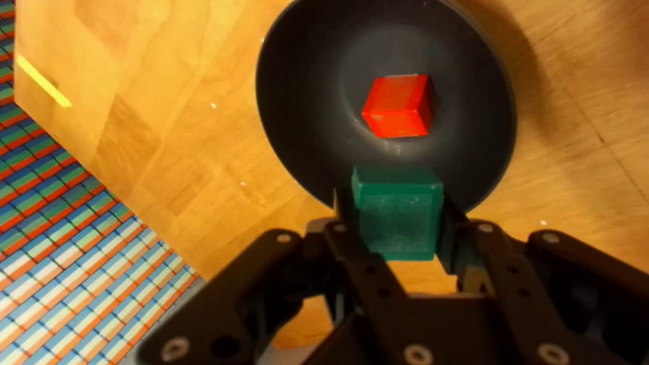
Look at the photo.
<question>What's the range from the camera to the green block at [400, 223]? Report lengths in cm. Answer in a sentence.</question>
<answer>The depth is 14.5 centimeters.</answer>
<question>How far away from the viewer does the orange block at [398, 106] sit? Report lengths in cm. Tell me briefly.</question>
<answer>Depth: 25.3 centimeters.</answer>
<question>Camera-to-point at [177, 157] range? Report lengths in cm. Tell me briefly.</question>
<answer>Depth: 47.3 centimeters.</answer>
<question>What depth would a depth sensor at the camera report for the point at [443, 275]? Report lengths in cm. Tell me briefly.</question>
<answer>38.5 centimeters.</answer>
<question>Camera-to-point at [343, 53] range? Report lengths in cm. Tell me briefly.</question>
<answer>Somewhere near 28.0 centimeters.</answer>
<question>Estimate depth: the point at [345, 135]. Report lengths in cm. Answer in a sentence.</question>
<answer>I'd say 31.4 centimeters.</answer>
